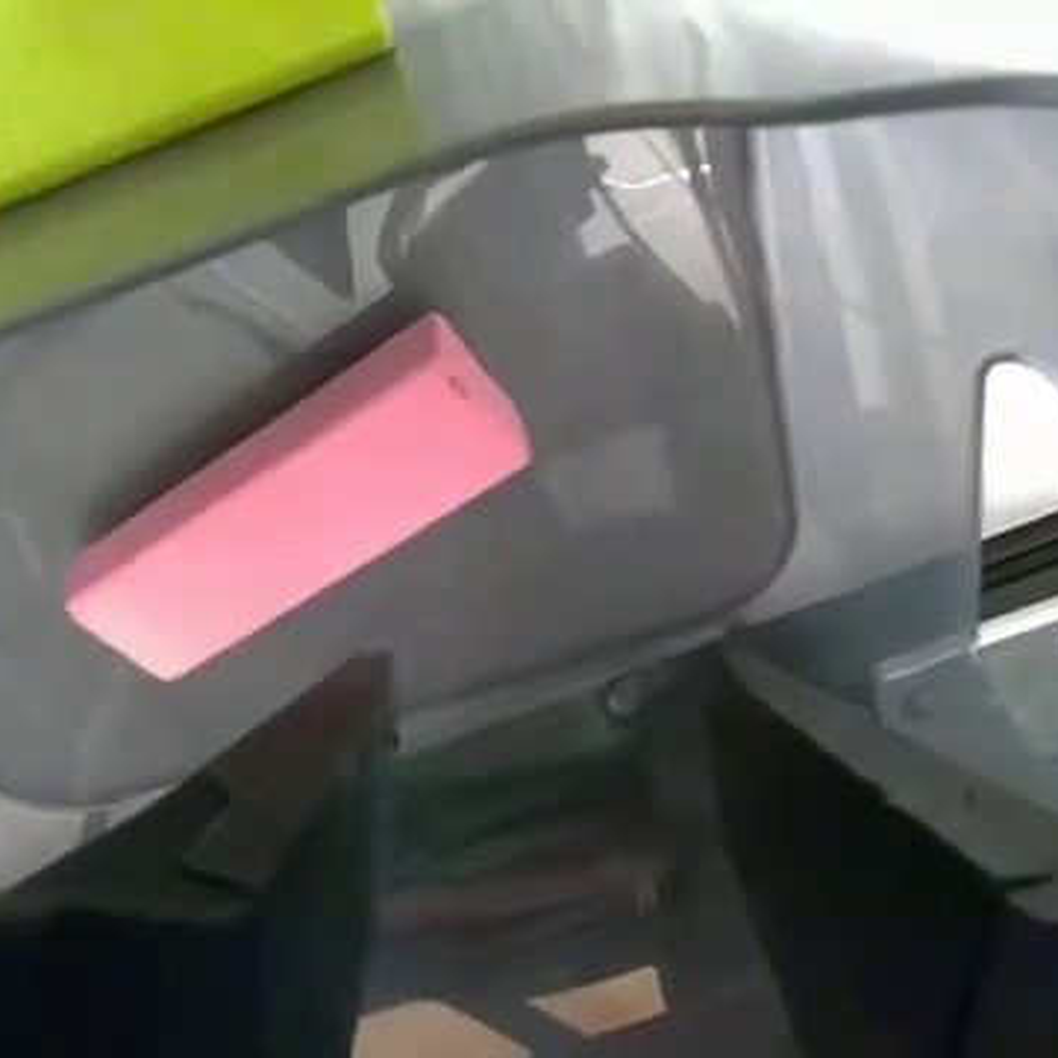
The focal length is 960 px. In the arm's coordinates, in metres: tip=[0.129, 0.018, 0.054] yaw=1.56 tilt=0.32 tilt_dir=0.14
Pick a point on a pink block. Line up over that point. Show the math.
Pink block: at (383, 454)
Going straight down, the gripper lands at: (517, 443)
Offset right in the picture ≈ -0.021 m
Offset up in the picture ≈ 0.001 m
Picture right, in the arm's axes = (cos(yaw), sin(yaw)) = (cos(1.56), sin(1.56)) = (0.011, 1.000)
Picture up, in the arm's axes = (-sin(yaw), cos(yaw)) = (-1.000, 0.011)
Move = offset right · picture right + offset up · picture up = -0.021 · (0.011, 1.000) + 0.001 · (-1.000, 0.011) = (-0.001, -0.021) m
Target = tip + move = (0.129, 0.018) + (-0.001, -0.021) = (0.128, -0.003) m
Length of the move = √((-0.001)² + (-0.021)²) = 0.021 m
Already lined up (within 0.02 m)? 0.021 ≥ 0.02, so no
